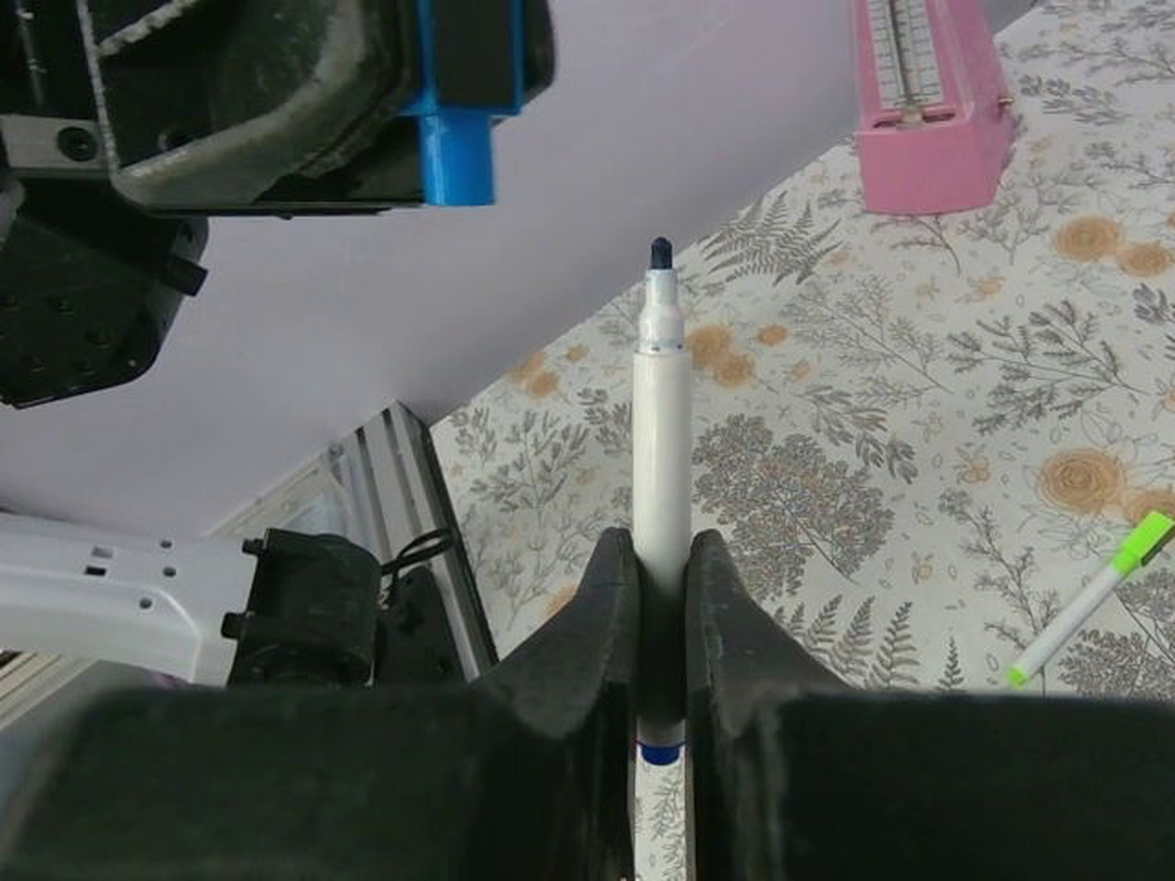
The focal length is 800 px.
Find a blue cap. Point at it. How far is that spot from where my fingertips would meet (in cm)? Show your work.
Where the fingertips would meet: pixel (664, 547), depth ≈ 14.9 cm
Blue cap: pixel (458, 133), depth ≈ 9.9 cm
Ahead = object depth - fingertip depth = 9.9 - 14.9 = -5.0 cm
Right of the fingertips ≈ -2.5 cm
Down from the fingertips ≈ -5.8 cm
Distance = sqrt(ahead^2 + right^2 + down^2) = sqrt((-5.0)^2 + (-2.5)^2 + (-5.8)^2) = 8.1 cm
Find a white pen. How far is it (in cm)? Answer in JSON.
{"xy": [663, 368], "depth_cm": 11.7}
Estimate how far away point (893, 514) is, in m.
0.445
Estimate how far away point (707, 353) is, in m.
0.589
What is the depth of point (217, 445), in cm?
68.6
